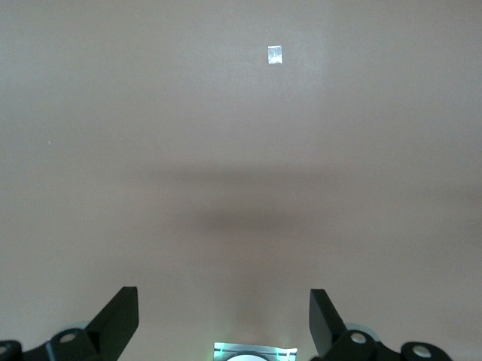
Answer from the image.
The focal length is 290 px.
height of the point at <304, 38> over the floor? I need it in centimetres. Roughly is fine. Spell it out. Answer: Zero centimetres.
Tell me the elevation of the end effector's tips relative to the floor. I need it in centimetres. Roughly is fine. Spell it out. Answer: Forty-three centimetres.
